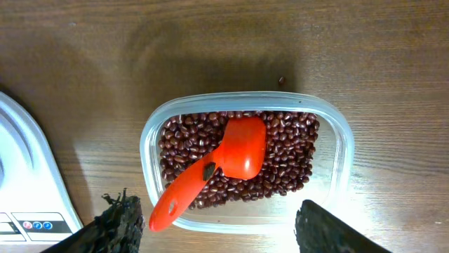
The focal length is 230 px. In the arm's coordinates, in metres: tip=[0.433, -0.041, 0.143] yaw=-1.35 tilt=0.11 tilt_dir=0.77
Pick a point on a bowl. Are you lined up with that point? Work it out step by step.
Bowl: pixel (264, 216)
Going straight down, the gripper lands at: (229, 133)
Offset right in the picture ≈ 0.032 m
Offset up in the picture ≈ -0.078 m
Picture right, in the arm's axes = (cos(yaw), sin(yaw)) = (cos(-1.35), sin(-1.35)) = (0.219, -0.976)
Picture up, in the arm's axes = (-sin(yaw), cos(yaw)) = (0.976, 0.219)
Move = offset right * picture right + offset up * picture up = 0.032 * (0.219, -0.976) + (-0.078) * (0.976, 0.219) = (-0.069, -0.048) m
New position = tip + move = (0.433, -0.041) + (-0.069, -0.048) = (0.364, -0.089) m
Length of the move = sqrt((-0.069)^2 + (-0.048)^2) = 0.084 m
Lined up (within 0.02 m)? 0.084 >= 0.02, so no
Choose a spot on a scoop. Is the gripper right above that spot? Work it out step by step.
Scoop: pixel (237, 155)
Going straight down, the gripper lands at: (229, 133)
Offset right in the picture ≈ 0.007 m
Offset up in the picture ≈ -0.016 m
Picture right, in the arm's axes = (cos(yaw), sin(yaw)) = (cos(-1.35), sin(-1.35)) = (0.219, -0.976)
Picture up, in the arm's axes = (-sin(yaw), cos(yaw)) = (0.976, 0.219)
Move = offset right * picture right + offset up * picture up = 0.007 * (0.219, -0.976) + (-0.016) * (0.976, 0.219) = (-0.014, -0.010) m
New position = tip + move = (0.433, -0.041) + (-0.014, -0.010) = (0.419, -0.051) m
Length of the move = sqrt((-0.014)^2 + (-0.010)^2) = 0.017 m
Lined up (within 0.02 m)? 0.017 < 0.02, so yes
